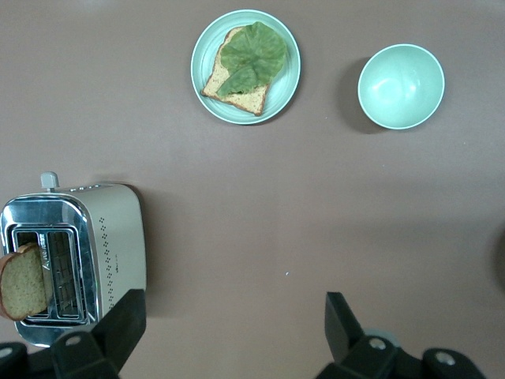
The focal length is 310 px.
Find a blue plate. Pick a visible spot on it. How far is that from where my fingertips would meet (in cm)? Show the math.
Where the fingertips would meet: pixel (235, 308), depth ≈ 16.4 cm
Blue plate: pixel (282, 87), depth ≈ 55.6 cm
Forward = object depth − fingertip depth = 55.6 − 16.4 = 39.2 cm
Right of the fingertips ≈ 6.1 cm
Down from the fingertips ≈ -25.5 cm
Distance = √(forward² + right² + down²) = √(39.2² + 6.1² + (-25.5)²) = 47.2 cm
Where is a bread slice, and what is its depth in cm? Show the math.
Location: (21, 280)
Opposite edges: (16, 252), (24, 318)
Apparent size = √((24 − 16)² + (318 − 252)²) = 66 px
Physical size ≈ 10.4 cm
Distance from the camera = focal length × physical size ÷ apparent size = 310 × 10.4 ÷ 66 = 48.8 cm
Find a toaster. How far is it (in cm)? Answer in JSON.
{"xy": [87, 229], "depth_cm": 45.4}
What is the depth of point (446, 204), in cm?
56.0
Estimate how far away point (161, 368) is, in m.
0.671
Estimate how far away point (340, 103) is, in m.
0.558
